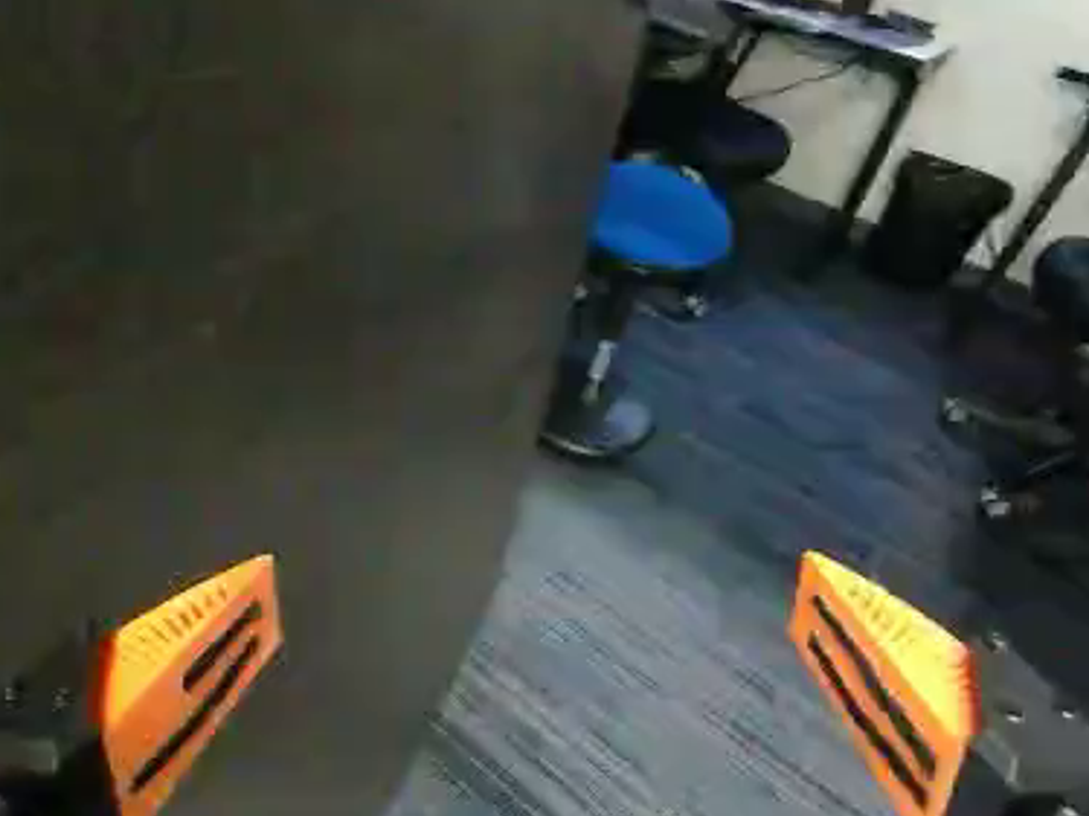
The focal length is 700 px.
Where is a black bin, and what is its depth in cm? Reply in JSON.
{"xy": [936, 225], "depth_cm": 240.1}
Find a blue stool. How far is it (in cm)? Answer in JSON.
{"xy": [660, 219], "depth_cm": 125.8}
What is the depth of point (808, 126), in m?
2.728
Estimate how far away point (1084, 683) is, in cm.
130.5
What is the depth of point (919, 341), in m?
2.249
